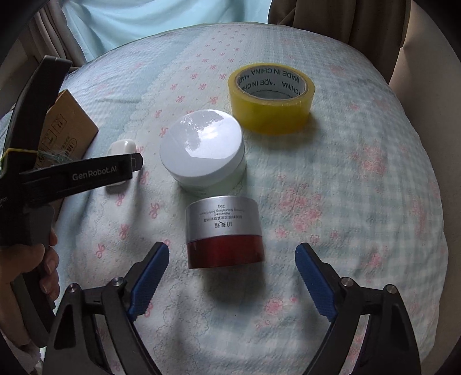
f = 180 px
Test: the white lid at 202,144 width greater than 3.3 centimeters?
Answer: yes
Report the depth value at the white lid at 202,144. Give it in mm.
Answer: roughly 126 millimeters
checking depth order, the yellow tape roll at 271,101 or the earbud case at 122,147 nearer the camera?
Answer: the yellow tape roll
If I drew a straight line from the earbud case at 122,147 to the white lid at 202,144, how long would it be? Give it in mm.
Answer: roughly 113 millimeters
